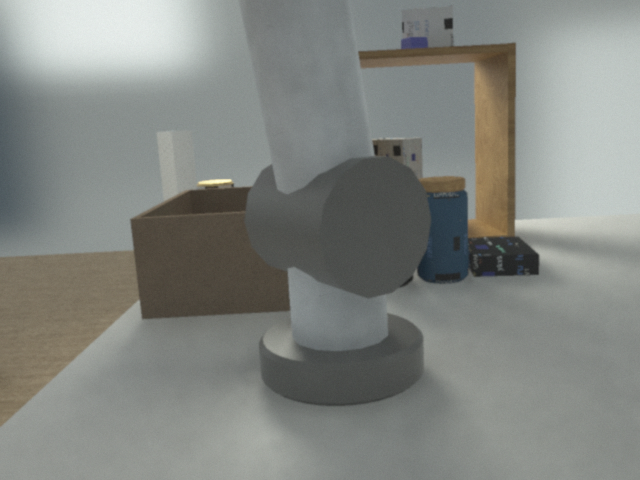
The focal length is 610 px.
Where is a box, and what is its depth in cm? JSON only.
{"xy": [429, 25], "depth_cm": 104.3}
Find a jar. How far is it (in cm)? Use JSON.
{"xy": [446, 231], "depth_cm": 77.8}
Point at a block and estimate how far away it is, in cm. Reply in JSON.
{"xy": [414, 42], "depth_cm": 97.1}
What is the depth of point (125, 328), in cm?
69.1
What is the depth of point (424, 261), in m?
0.80
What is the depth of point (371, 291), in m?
0.47
